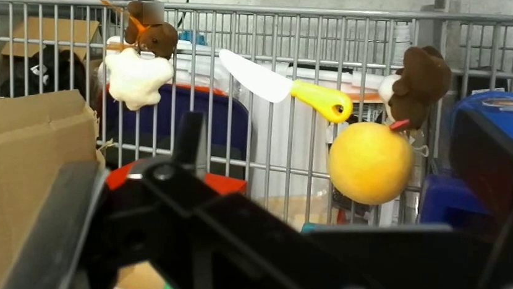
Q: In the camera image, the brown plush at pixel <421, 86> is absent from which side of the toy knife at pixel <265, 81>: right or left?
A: left
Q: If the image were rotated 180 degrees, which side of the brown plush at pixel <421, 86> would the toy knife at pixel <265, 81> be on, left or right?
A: right
